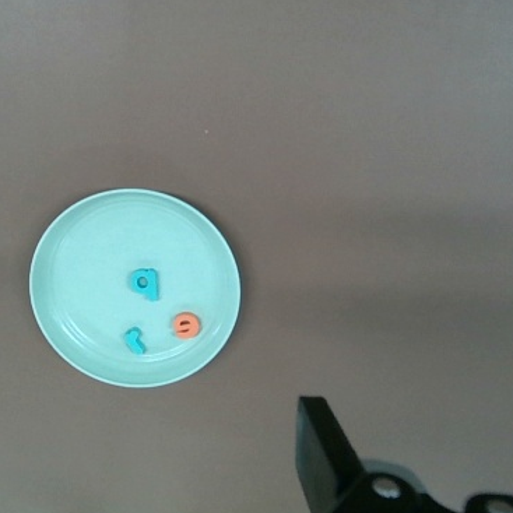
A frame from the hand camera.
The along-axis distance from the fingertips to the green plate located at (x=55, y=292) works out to 36 centimetres.
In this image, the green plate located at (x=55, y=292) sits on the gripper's left.
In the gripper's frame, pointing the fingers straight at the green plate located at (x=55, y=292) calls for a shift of 11 centimetres to the left and 6 centimetres down.
